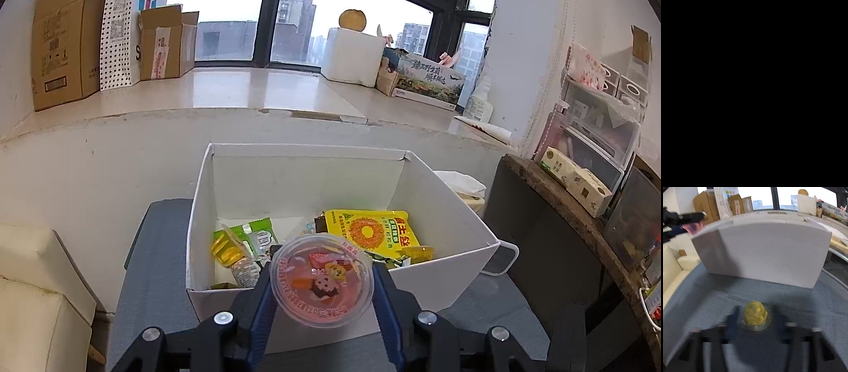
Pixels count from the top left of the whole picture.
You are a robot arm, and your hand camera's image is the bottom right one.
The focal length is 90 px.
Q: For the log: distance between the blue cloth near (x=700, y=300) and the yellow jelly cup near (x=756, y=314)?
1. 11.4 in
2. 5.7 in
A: 2
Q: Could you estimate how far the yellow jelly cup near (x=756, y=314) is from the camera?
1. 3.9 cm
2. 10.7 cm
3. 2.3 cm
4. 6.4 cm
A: 2
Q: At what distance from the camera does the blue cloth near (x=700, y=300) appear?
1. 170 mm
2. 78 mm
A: 1
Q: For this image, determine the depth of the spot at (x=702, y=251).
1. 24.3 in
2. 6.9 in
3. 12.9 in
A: 2
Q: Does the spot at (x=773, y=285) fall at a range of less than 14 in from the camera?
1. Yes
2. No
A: 1
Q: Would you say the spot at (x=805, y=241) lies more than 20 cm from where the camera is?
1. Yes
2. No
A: 2
